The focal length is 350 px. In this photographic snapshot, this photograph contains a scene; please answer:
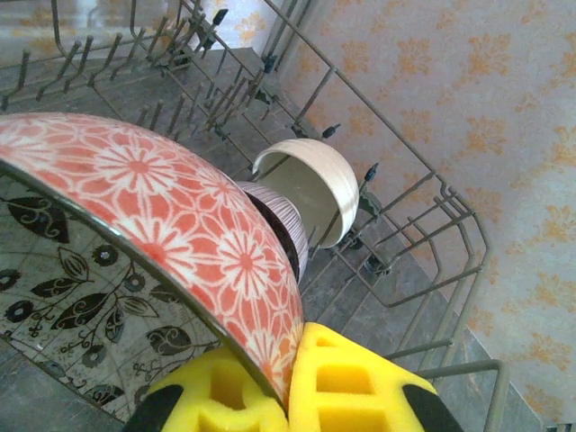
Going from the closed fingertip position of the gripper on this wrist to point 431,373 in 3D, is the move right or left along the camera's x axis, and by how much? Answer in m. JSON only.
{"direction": "right", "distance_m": 0.096}

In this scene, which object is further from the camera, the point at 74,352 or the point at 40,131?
the point at 74,352

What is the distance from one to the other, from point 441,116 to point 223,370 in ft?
1.597

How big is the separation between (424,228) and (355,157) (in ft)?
0.525

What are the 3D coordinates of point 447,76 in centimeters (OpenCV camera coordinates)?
(20.2, -17.7, 45.2)

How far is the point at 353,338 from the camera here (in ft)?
1.297

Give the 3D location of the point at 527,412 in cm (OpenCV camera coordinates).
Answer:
(30.7, 26.0, 45.4)

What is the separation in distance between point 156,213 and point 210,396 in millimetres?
34

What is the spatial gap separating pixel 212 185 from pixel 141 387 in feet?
0.319

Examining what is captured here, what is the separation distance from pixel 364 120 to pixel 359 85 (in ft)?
0.173

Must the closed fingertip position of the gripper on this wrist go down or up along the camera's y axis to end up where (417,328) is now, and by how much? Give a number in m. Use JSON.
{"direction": "down", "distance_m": 0.111}

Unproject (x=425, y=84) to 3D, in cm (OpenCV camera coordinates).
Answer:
(18.2, -17.5, 47.5)

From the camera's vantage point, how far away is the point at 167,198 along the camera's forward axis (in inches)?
2.53

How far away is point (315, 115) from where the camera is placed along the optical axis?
2.058 ft

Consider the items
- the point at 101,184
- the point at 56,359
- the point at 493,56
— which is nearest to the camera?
the point at 101,184

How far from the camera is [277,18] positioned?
57.2 cm

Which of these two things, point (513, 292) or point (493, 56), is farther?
point (513, 292)

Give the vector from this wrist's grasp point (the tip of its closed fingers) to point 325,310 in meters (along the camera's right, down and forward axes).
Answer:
(0.038, 0.076, 0.305)

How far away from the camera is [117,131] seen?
0.073 m

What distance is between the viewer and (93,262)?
0.439ft

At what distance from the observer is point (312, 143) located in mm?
331

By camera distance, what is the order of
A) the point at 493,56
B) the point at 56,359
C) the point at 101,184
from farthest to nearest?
1. the point at 493,56
2. the point at 56,359
3. the point at 101,184

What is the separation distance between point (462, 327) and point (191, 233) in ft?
0.856

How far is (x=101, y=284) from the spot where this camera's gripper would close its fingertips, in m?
0.087

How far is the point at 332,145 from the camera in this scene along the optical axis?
0.624 meters

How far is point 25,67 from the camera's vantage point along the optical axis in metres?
0.372

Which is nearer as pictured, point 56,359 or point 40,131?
point 40,131
